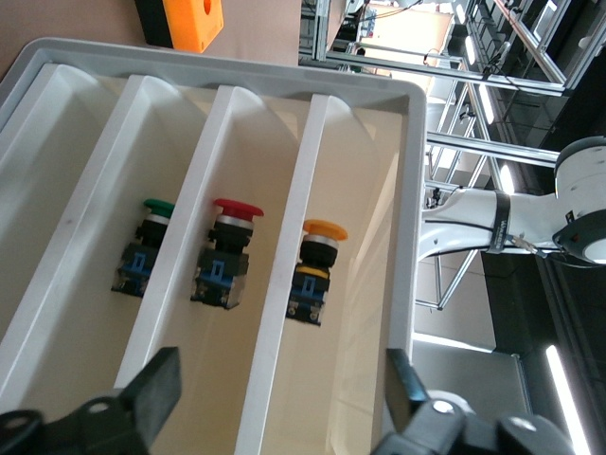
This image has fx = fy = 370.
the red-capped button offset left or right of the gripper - Left by 4.1 cm
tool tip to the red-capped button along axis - 11.3 cm
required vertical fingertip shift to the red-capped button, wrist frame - Up by 6.9 cm
